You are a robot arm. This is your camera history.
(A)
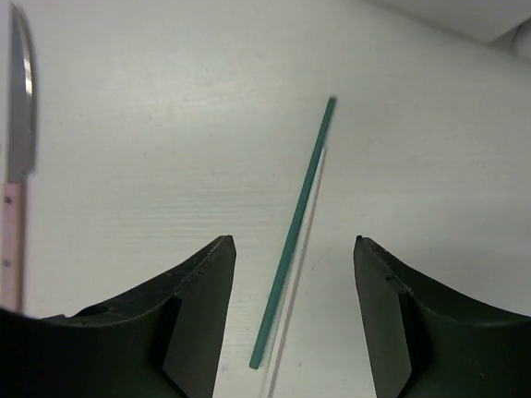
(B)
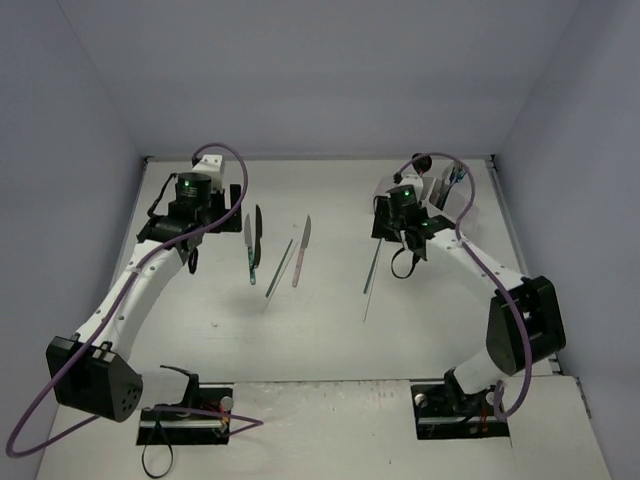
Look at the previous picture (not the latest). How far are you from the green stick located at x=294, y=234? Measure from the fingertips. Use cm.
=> Distance is 8.9 cm.
